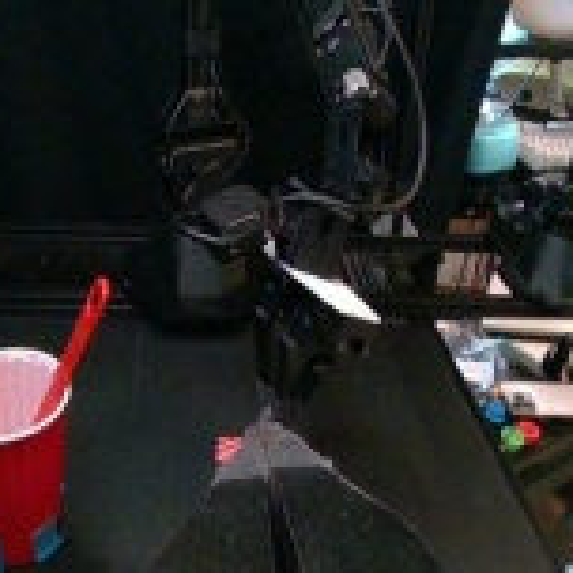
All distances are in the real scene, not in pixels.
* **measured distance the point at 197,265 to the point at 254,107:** 30.1 cm
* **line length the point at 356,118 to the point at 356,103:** 1.0 cm
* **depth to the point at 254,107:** 98.0 cm
